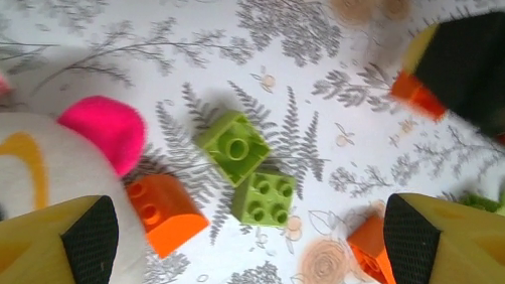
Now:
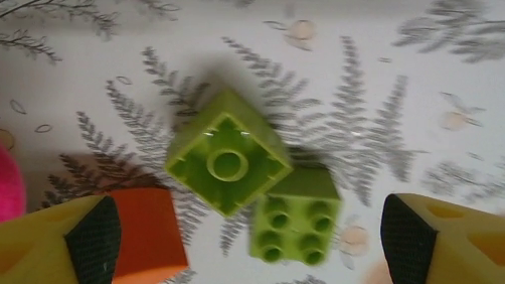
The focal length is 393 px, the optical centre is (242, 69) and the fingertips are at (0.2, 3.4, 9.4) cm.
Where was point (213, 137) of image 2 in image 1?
[230, 131]
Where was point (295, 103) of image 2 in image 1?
[263, 124]
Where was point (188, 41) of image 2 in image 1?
[210, 81]
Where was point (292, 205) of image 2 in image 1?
[269, 180]
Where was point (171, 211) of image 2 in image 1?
[188, 196]
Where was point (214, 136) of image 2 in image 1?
[230, 130]
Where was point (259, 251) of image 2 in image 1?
[249, 216]
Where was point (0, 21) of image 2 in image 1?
[101, 57]
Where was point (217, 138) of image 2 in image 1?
[232, 131]
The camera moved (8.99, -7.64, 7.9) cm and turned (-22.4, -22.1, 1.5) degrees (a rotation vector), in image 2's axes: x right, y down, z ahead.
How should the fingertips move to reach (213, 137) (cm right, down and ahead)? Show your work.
In image 1: (230, 131)
Lens distortion: small
With the camera's turn undone = (230, 131) rotated by (22.4, 22.1, -1.5) degrees = (391, -30)
Shift in x = 391 - 213 = 178 px
Pixels from centre = 391 - 242 = 149 px
Depth = (focal length · move right - pixels from centre · move ahead) / shift = (393 · 8.99 - 149 · 7.9) / 178 = (3533.07 - 1177.1) / 178 = 2355.97 / 178 = 13.2 cm
Right of the camera = (x - centre x) · depth / focal length = (213 - 242) · 13.2 / 393 = -1.0 cm
Down from the camera = (y - centre y) · depth / focal length = (137 - 69) · 13.2 / 393 = 2.3 cm
Offset = (right, down, depth) - fingertips = (-1.0, 2.3, 13.2) - (0.2, 3.4, 9.4) = (-1.2, -1.1, 3.8) cm
Would the fingertips close on that exact spot? no
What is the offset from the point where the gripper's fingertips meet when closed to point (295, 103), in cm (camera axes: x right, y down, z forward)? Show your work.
In image 1: (263, 124)
Lens distortion: small
With the camera's turn undone = (263, 124) rotated by (22.4, 22.1, -1.5) degrees = (431, -40)
Shift in y = -40 - 103 = -143 px
Pixels from centre = -40 - 69 = -109 px
Depth = (focal length · move down - pixels from centre · move ahead) / shift = (393 · (-7.64) - (-109) · 7.9) / (-143) = (-3002.52 - (-861.1)) / (-143) = -2141.42 / (-143) = 15.0 cm
Right of the camera = (x - centre x) · depth / focal length = (295 - 242) · 15.0 / 393 = 2.0 cm
Down from the camera = (y - centre y) · depth / focal length = (103 - 69) · 15.0 / 393 = 1.3 cm
Offset = (right, down, depth) - fingertips = (2.0, 1.3, 15.0) - (0.2, 3.4, 9.4) = (1.8, -2.1, 5.6) cm
Would the fingertips close on that exact spot? no
